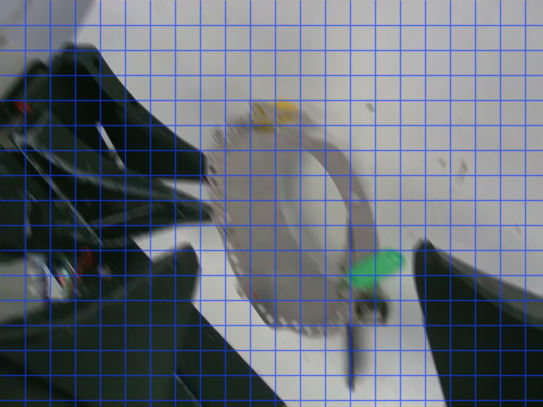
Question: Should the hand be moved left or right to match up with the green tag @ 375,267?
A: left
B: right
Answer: B: right

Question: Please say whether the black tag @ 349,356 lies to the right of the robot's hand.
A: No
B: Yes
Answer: B: Yes

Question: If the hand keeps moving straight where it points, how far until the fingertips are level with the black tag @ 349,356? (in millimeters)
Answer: 8 mm

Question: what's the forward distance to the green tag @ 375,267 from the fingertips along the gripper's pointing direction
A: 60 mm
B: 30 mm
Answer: A: 60 mm

